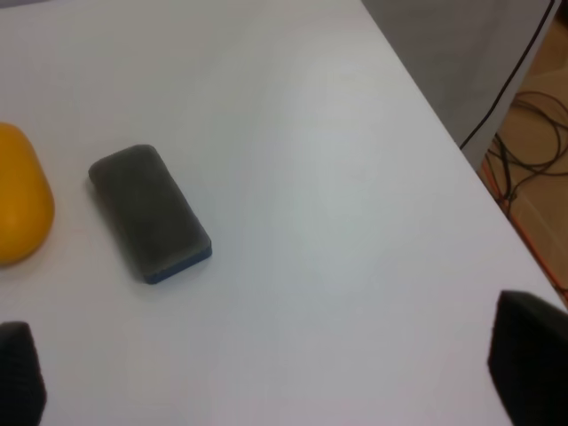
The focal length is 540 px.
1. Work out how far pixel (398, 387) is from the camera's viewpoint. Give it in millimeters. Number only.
321
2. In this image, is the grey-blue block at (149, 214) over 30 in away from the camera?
nope
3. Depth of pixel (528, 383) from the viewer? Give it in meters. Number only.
0.10
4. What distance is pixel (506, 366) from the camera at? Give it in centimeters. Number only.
11
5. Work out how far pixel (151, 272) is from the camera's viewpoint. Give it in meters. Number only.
0.34
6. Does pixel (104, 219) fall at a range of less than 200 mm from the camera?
nope
